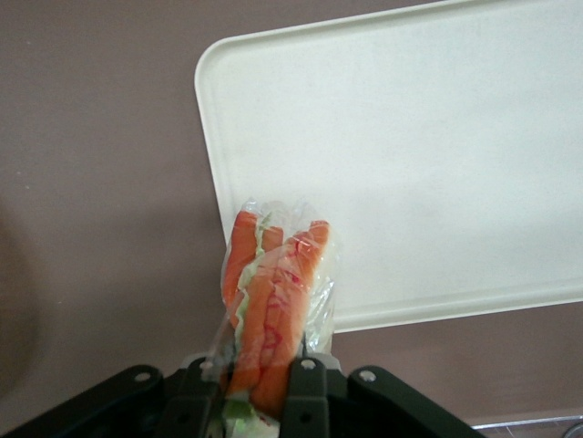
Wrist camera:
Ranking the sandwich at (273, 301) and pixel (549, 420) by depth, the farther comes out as pixel (549, 420).
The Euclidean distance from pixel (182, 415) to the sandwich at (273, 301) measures 5.6 centimetres.
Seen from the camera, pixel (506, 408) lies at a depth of 36.2 centimetres.
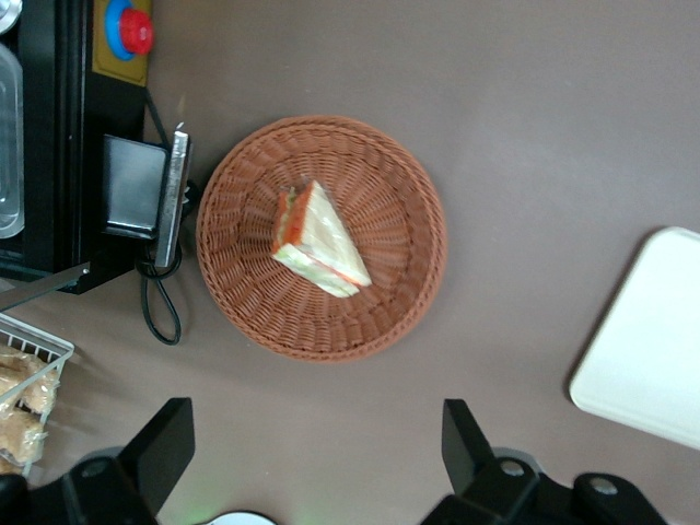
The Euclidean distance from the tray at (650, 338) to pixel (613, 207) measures 18.6 centimetres.
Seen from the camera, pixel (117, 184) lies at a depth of 47.9 centimetres.
